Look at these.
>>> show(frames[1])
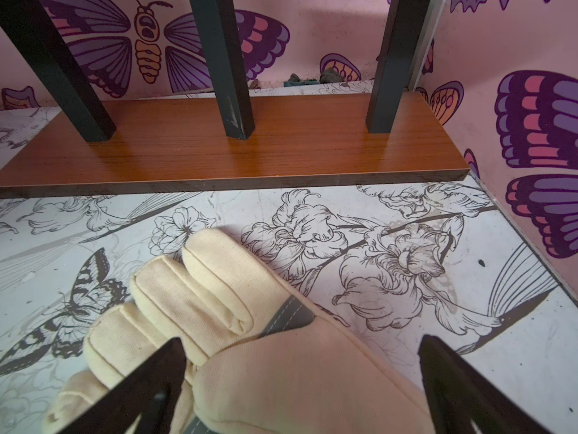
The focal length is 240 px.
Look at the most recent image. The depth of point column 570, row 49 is 18.8 cm.
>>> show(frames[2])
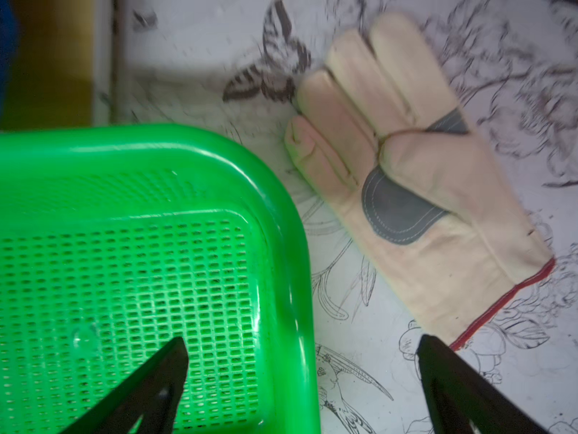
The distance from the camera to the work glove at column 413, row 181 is 19.2 cm.
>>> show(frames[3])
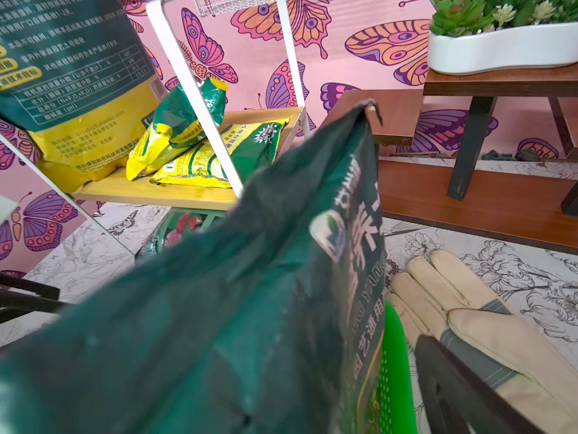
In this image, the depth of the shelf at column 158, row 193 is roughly 29.5 cm.
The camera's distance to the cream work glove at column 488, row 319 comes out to 28.8 cm.
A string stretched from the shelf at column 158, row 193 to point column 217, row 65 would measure 47.3 cm.
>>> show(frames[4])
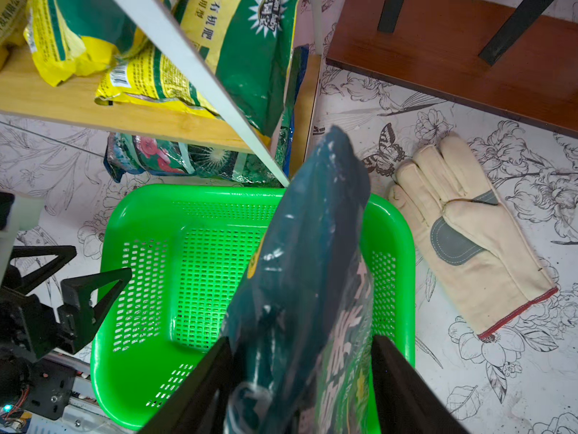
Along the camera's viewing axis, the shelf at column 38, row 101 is 21.6 cm out.
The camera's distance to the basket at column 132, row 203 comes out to 32.1 cm.
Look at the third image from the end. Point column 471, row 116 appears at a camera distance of 20.4 cm.
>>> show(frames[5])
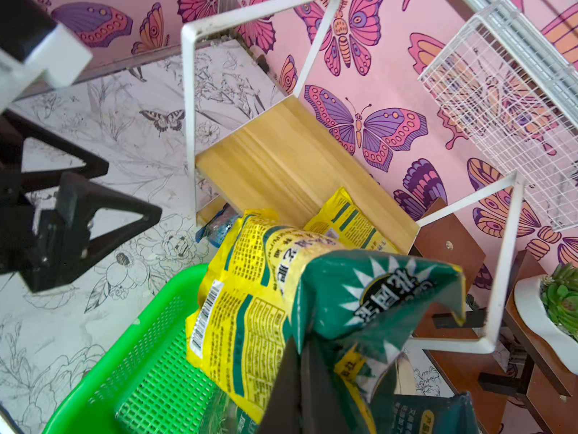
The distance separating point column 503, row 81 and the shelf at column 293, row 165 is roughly 39.0 cm.
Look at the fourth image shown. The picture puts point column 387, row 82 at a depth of 37.7 cm.
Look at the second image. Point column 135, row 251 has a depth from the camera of 21.4 cm.
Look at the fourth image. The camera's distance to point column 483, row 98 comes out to 33.9 cm.
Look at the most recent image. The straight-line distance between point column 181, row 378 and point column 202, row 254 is 18.3 cm.
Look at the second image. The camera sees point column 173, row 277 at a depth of 21.7 cm.
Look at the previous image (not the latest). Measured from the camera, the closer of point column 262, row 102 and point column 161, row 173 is point column 262, row 102.
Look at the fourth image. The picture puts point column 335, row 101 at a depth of 38.9 cm.
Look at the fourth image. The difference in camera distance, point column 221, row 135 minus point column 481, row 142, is -16.0 cm.
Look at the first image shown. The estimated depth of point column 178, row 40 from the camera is 35.4 cm.
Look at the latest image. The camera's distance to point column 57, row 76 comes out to 16.1 cm.
